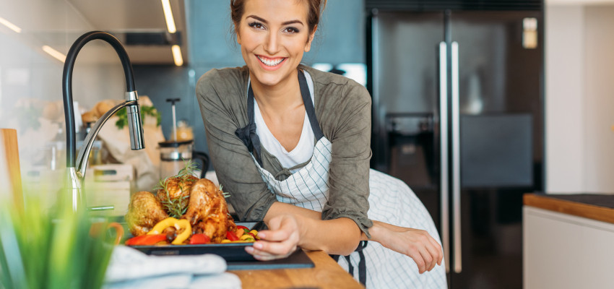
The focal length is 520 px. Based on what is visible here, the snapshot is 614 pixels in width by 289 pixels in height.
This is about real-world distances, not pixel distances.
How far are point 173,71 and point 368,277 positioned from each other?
2095 millimetres

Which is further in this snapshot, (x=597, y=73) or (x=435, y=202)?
(x=597, y=73)

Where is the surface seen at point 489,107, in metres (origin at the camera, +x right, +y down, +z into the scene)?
(1.18, -0.24, 3.39)

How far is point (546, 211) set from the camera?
6.79 feet

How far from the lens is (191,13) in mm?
3295

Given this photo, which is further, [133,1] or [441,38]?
[441,38]

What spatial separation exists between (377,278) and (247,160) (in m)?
0.53

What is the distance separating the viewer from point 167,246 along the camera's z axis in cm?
76

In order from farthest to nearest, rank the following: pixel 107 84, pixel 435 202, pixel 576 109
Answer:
pixel 576 109 → pixel 435 202 → pixel 107 84

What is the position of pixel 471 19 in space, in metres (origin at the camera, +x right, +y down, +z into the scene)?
(1.05, -0.80, 3.36)

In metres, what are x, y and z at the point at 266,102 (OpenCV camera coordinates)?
(-0.11, -0.11, 1.38)

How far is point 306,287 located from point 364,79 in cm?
302

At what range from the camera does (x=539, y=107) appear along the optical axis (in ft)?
11.3

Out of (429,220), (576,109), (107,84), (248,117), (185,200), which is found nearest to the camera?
(185,200)

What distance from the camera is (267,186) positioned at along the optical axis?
53.7 inches

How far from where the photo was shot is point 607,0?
167 inches

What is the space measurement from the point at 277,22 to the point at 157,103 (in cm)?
210

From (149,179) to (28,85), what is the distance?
1.86 ft

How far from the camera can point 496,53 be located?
11.2 feet

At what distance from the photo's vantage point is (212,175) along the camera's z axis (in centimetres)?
195

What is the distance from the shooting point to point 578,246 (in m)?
1.85

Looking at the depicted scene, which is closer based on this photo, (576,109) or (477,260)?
(477,260)

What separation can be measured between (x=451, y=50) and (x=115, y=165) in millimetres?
2365
